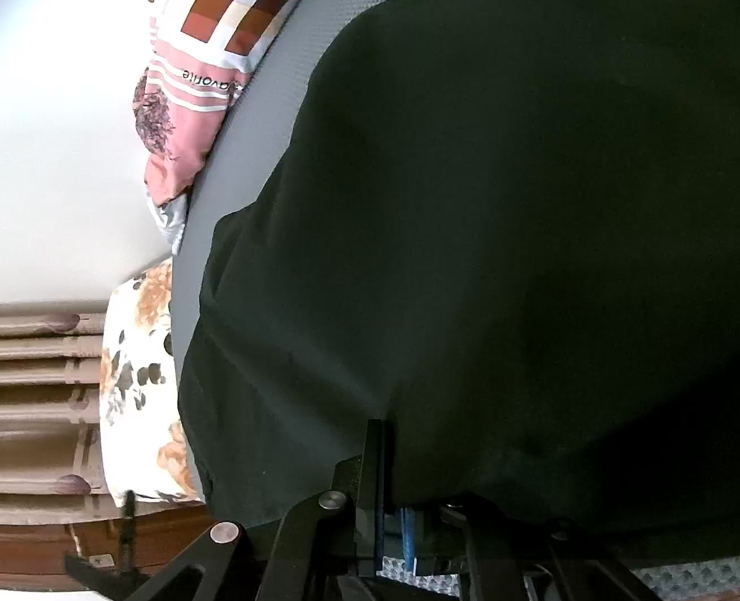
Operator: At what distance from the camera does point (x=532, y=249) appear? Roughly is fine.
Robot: ~3 inches.
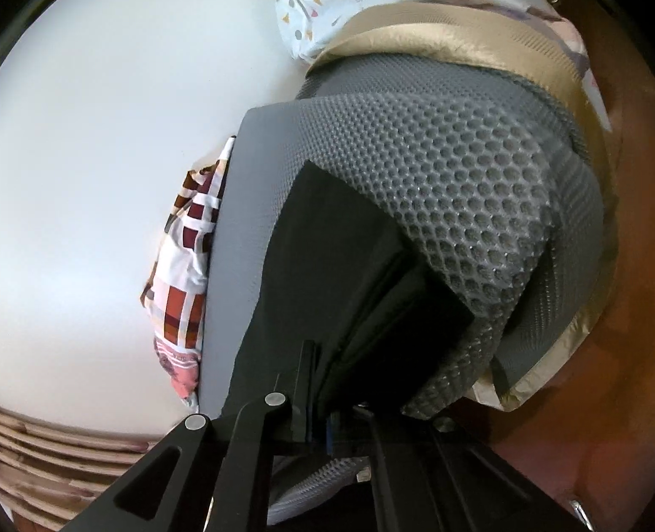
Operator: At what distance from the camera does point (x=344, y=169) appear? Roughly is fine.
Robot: ~6 inches.
